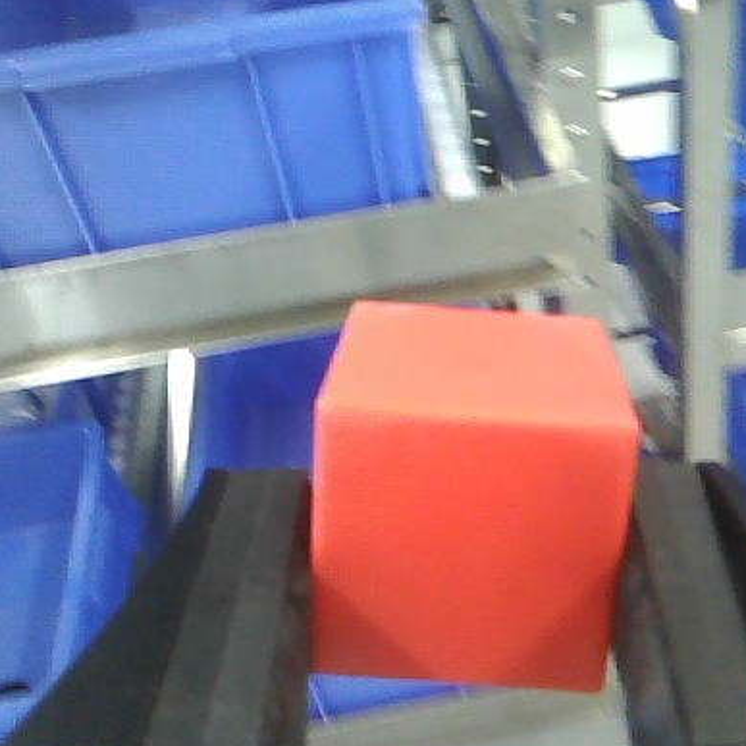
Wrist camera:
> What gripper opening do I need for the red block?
3.4 centimeters
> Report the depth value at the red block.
10.1 centimeters
